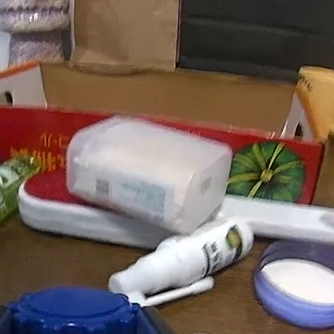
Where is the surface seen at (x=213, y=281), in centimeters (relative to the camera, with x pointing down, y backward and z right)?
(6.5, -25.0, 2.8)

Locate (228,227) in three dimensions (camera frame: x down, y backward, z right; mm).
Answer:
(35, -264, 37)

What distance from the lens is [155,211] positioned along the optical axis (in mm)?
244

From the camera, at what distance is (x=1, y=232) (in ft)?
0.939

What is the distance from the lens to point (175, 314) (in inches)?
9.00

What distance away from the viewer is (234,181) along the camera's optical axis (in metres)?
0.315

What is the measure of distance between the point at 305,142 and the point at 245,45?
1.407ft

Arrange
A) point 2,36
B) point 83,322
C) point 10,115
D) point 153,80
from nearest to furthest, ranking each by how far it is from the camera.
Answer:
point 83,322 < point 10,115 < point 153,80 < point 2,36

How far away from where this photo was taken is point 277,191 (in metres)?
0.311

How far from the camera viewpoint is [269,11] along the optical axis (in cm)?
65.9

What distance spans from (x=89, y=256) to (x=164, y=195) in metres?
0.069

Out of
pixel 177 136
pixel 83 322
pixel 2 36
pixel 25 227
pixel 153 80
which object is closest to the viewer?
pixel 83 322

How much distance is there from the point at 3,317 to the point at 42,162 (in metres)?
0.229

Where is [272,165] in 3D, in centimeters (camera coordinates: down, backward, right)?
(-0.2, -30.5, 7.4)

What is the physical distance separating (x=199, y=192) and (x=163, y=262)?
0.044 meters

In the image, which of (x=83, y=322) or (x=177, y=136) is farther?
(x=177, y=136)

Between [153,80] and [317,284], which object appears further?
[153,80]

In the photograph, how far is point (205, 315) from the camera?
0.229 m

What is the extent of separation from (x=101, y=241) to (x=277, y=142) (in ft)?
0.448

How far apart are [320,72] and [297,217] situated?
38.1 cm

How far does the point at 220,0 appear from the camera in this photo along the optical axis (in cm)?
67.3

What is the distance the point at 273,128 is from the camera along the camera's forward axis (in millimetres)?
519

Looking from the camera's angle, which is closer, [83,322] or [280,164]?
[83,322]
